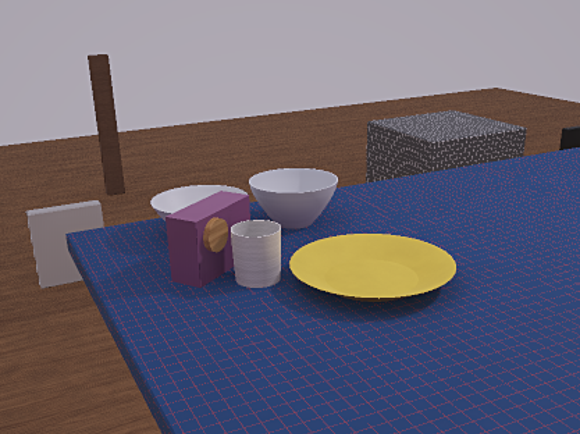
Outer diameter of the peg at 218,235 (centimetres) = 4.1
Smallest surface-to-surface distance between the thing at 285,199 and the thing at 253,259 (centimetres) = 11.3
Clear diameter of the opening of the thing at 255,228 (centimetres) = 5.9
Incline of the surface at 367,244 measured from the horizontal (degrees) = 29
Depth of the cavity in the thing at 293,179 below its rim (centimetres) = 6.4
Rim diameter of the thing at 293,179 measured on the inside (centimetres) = 12.7
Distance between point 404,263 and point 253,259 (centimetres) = 19.6
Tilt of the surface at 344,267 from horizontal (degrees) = 2
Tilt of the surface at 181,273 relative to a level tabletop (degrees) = 90
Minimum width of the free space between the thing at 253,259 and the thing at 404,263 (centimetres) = 1.1
